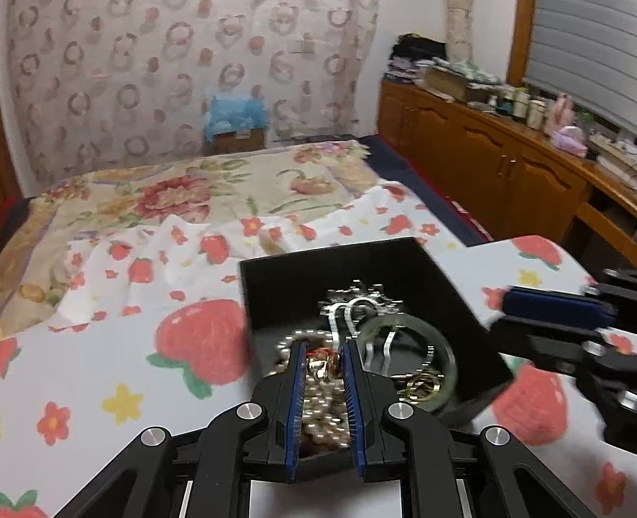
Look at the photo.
Q: For this image, determine the depth of the floral quilt seen at (203, 190). Answer in cm.
A: 96.5 centimetres.
Q: Calculate the distance from the black square box seen at (326, 252) to pixel (67, 392). Answer in cm.
A: 22.0 centimetres.
Q: depth from camera for the strawberry-print sheet seen at (121, 385)
Answer in cm.
A: 17.6 centimetres.
Q: Is the black square box seen at (326, 252) at a shallower depth than pixel (242, 170)?
A: Yep.
Q: Looking at this photo, what's the depth of pixel (280, 517), in cm?
A: 12.5 centimetres.
Q: Please verify whether the lens is less than 200 centimetres from pixel (243, 204).
A: Yep.
Q: Tell me the distance from the viewpoint to pixel (233, 179). Answer in cm.
A: 102.3 centimetres.
Q: Using depth, how far is the strawberry-print sheet seen at (121, 385) from the floral quilt seen at (203, 190), in cm?
A: 88.1 centimetres.
